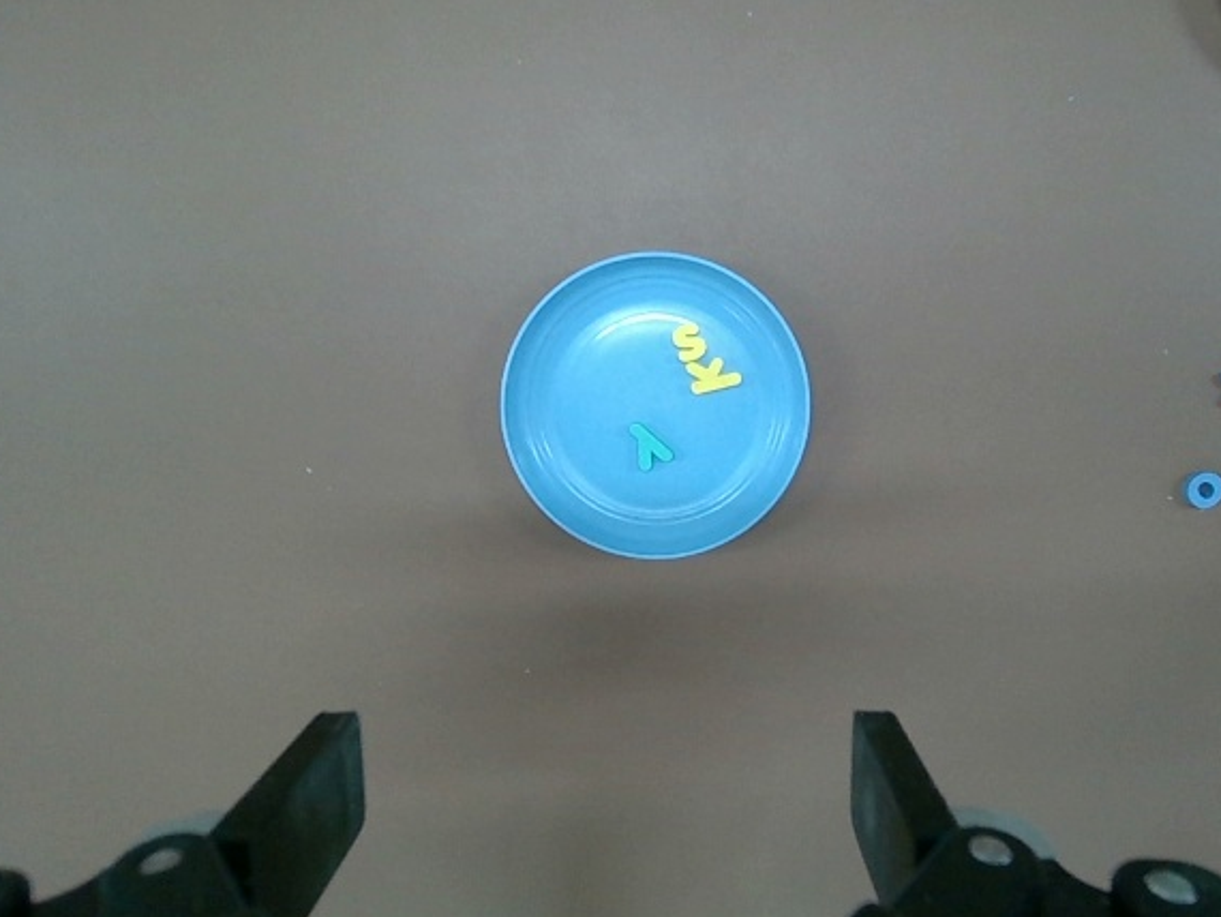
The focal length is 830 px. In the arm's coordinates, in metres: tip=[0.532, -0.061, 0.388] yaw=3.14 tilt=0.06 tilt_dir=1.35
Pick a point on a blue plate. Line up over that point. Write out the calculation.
Blue plate: pixel (658, 397)
Going straight down, the gripper lands at: (654, 426)
Gap right in the picture: about 0.004 m
Gap up in the picture: about 0.019 m
Picture right, in the arm's axes = (cos(yaw), sin(yaw)) = (cos(3.14), sin(3.14)) = (-1.000, 0.002)
Picture up, in the arm's axes = (-sin(yaw), cos(yaw)) = (-0.002, -1.000)
Move = gap right * picture right + gap up * picture up = 0.004 * (-1.000, 0.002) + 0.019 * (-0.002, -1.000) = (-0.004, -0.019) m
Target = tip + move = (0.532, -0.061) + (-0.004, -0.019) = (0.528, -0.080) m
Length of the move = sqrt((-0.004)^2 + (-0.019)^2) = 0.019 m
Lined up before the move (within 0.02 m)? 0.019 < 0.02, so yes
